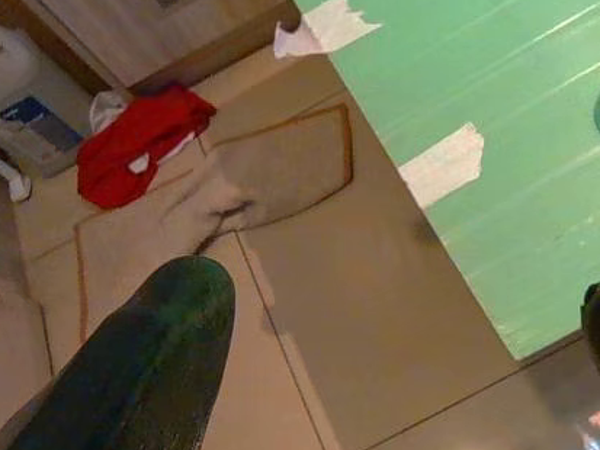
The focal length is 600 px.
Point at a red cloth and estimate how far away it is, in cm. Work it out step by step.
Pixel: (153, 125)
Endpoints: (85, 198), (188, 90)
Size in the image = √((188 − 85)² + (198 − 90)²) = 149 px
Actual size ≈ 25.0 cm
Depth = focal length × actual size ÷ size in the image = 600 × 25.0 ÷ 149 = 100.7 cm
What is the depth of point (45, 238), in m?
1.014
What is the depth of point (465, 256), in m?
0.306
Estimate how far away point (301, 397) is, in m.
0.834
